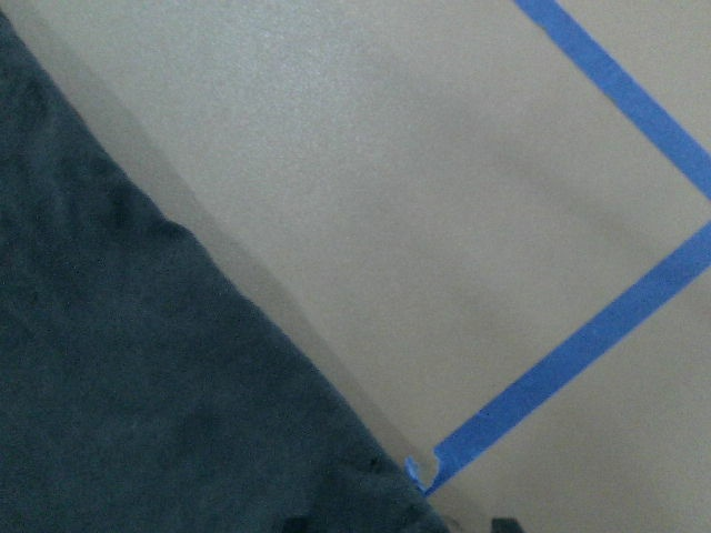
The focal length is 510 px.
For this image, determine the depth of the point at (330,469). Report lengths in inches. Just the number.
6.1
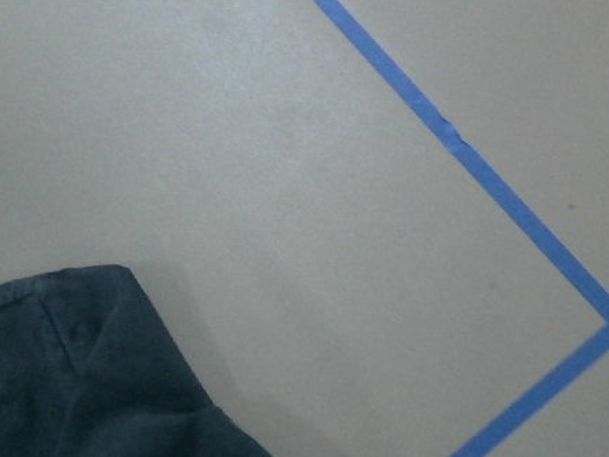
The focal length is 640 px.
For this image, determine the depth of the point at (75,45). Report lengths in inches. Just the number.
14.3
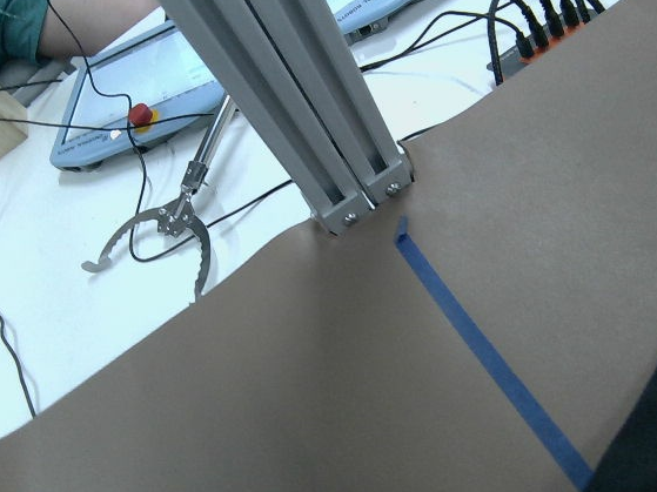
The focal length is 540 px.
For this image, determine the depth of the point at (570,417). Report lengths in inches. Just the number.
9.8
